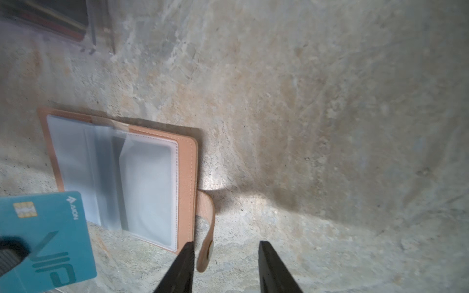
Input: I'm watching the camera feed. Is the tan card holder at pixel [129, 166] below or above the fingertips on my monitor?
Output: Above.
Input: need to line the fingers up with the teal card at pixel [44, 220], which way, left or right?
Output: Left.
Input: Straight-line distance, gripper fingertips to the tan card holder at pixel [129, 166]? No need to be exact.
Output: 0.11 m.
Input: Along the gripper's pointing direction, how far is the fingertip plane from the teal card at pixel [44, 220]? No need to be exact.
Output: 0.03 m.
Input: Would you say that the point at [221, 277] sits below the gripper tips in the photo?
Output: Yes.
